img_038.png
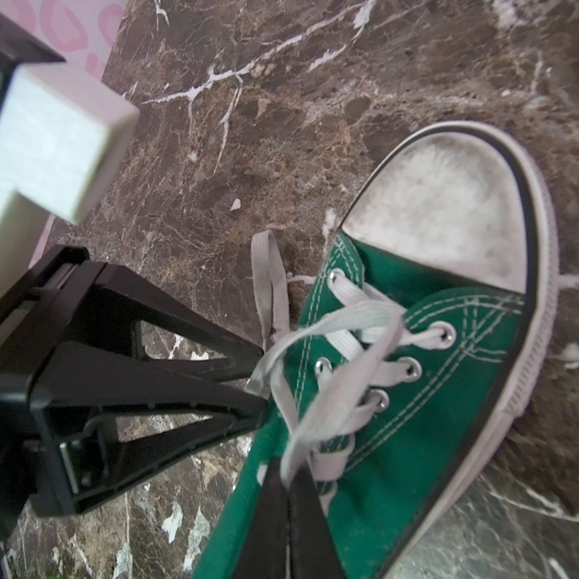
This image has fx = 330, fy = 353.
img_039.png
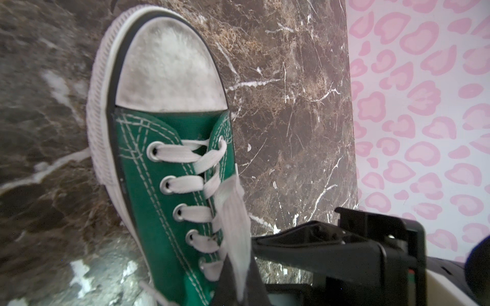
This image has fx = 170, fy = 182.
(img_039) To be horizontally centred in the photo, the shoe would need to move right.
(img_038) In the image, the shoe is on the right.
